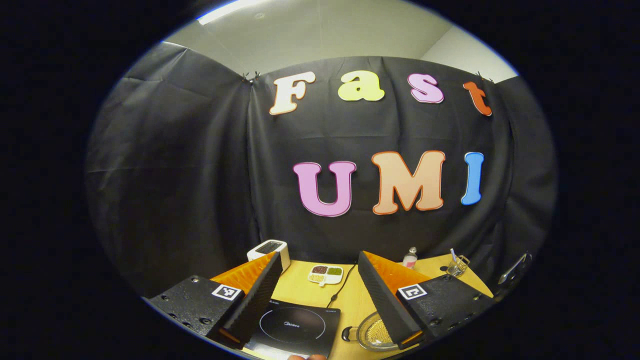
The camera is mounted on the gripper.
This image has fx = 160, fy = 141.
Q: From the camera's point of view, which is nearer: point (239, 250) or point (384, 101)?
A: point (384, 101)
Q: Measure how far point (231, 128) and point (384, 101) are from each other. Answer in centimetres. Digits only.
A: 73.8
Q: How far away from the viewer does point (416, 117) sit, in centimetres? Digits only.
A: 53.1
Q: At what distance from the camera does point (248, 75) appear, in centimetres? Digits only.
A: 77.9
